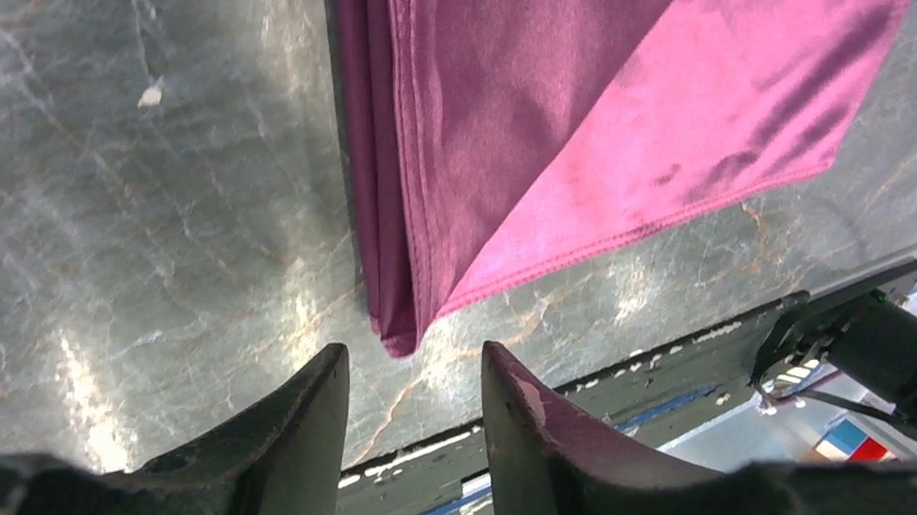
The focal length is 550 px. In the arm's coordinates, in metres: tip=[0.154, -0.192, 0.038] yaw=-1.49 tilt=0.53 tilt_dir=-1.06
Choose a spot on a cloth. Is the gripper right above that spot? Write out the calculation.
Cloth: at (578, 108)
Where the gripper would land: (368, 294)
Gap right in the picture ≈ 0.074 m
Gap up in the picture ≈ 0.045 m
Picture right, in the arm's axes = (cos(yaw), sin(yaw)) = (cos(-1.49), sin(-1.49)) = (0.081, -0.997)
Picture up, in the arm's axes = (-sin(yaw), cos(yaw)) = (0.997, 0.081)
Move = gap right * picture right + gap up * picture up = 0.074 * (0.081, -0.997) + 0.045 * (0.997, 0.081) = (0.051, -0.070) m
Goal = tip + move = (0.154, -0.192) + (0.051, -0.070) = (0.205, -0.262) m
Distance to move = sqrt(0.051^2 + (-0.070)^2) = 0.087 m
Lined up (within 0.02 m)? 0.087 >= 0.02, so no
